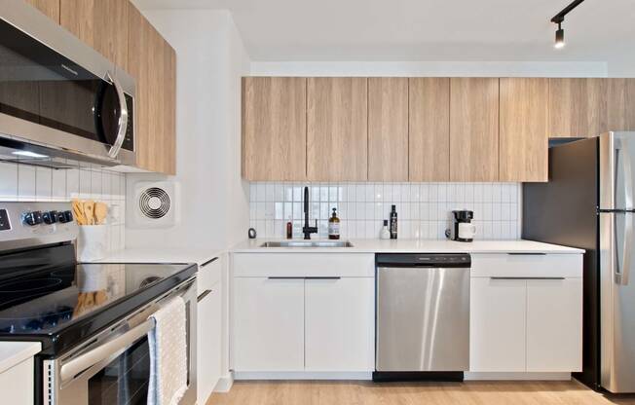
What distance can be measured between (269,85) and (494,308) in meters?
2.18

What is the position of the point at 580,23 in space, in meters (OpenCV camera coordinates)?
(1.74, -1.18, 2.63)

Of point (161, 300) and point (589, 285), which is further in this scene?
point (589, 285)

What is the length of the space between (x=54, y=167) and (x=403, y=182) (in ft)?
7.84

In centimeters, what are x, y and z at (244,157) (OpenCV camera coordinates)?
(-53, -33, 289)

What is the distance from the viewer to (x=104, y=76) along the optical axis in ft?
5.00

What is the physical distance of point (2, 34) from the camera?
3.35 ft

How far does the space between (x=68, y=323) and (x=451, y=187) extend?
2.95m

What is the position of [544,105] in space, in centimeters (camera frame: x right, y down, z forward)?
(166, -71, 290)

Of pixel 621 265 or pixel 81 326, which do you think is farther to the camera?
pixel 621 265

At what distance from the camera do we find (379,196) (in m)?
3.30

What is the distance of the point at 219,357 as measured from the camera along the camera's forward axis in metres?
2.41

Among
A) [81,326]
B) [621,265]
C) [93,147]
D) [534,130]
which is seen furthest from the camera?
[534,130]

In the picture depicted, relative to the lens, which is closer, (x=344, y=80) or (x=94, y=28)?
(x=94, y=28)

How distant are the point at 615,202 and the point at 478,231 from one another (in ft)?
3.38

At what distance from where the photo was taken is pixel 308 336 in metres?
2.57

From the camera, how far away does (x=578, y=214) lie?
264 centimetres

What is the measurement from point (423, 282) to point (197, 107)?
5.93 feet

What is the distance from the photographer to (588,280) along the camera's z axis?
2.57m

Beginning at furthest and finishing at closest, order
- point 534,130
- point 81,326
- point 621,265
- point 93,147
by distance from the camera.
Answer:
point 534,130
point 621,265
point 93,147
point 81,326

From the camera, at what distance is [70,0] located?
141 cm

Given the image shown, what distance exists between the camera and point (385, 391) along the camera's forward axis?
252 centimetres

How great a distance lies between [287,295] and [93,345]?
162 cm
